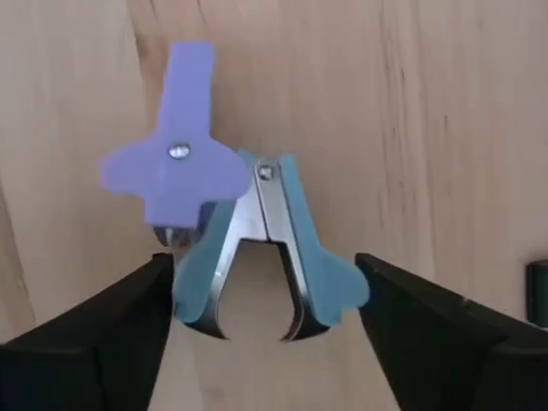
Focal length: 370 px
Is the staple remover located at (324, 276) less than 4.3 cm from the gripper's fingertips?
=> yes
